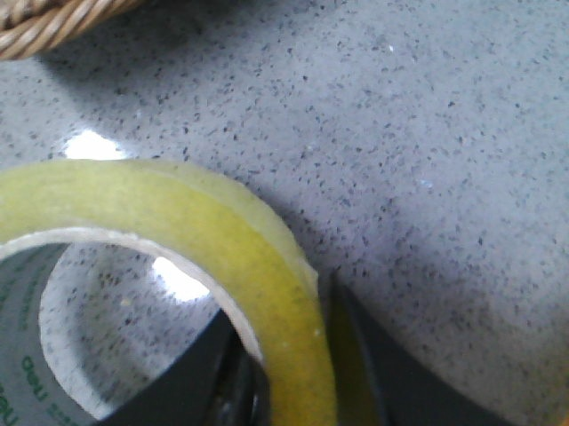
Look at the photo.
Of the two, the spot at pixel column 44, row 196 and the spot at pixel column 155, row 327, which is closest to the camera?
The spot at pixel column 44, row 196
Of the two, the spot at pixel column 563, row 12 and the spot at pixel column 189, row 359, which is closest to the camera?
The spot at pixel column 189, row 359
Of the two, the spot at pixel column 270, row 267 and the spot at pixel column 508, row 284, which is closest to the camera?
The spot at pixel column 270, row 267
Can you tell how far the spot at pixel column 197, row 339 is from the camera?
8.8 centimeters
